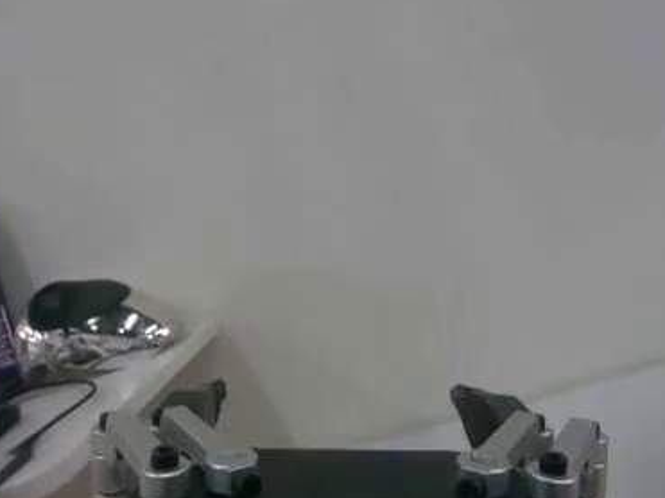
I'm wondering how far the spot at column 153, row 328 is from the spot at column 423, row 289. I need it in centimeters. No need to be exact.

32 cm

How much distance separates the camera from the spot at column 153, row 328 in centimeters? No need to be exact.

68 cm

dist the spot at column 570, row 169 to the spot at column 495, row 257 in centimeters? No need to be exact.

12 cm

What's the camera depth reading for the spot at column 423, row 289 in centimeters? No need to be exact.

68 cm

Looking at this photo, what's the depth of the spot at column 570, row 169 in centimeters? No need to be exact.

63 cm

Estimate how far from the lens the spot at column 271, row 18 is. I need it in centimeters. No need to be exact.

66 cm

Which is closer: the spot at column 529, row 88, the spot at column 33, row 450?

the spot at column 33, row 450

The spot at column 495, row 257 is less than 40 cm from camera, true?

no

